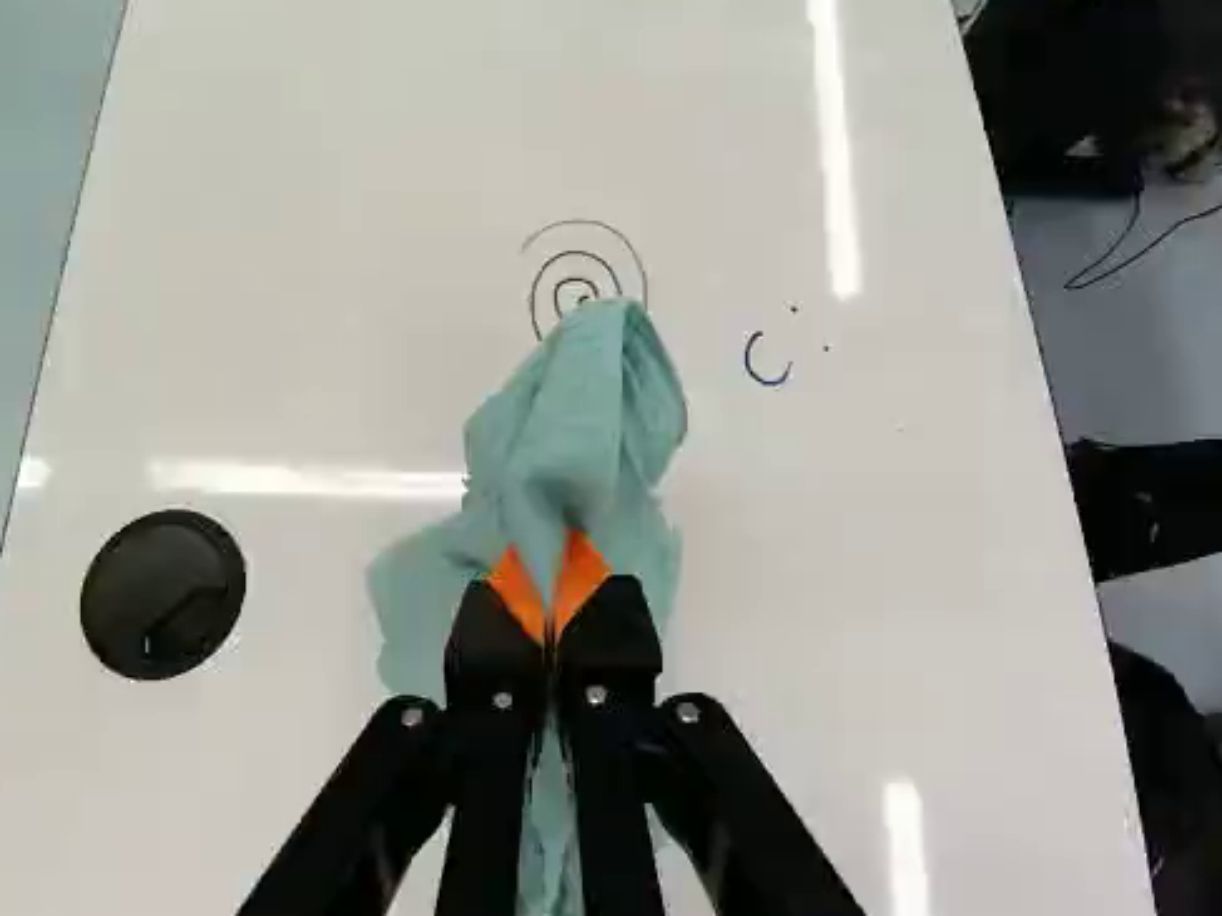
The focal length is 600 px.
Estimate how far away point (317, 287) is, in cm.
36.4
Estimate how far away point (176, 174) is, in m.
0.38
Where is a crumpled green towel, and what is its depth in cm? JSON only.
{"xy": [585, 420], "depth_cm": 19.7}
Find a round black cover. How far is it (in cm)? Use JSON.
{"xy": [164, 596], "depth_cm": 31.2}
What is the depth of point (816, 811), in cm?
29.0
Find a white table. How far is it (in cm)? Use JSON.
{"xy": [350, 131], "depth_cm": 39.3}
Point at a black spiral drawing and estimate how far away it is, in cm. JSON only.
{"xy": [578, 257], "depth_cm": 37.2}
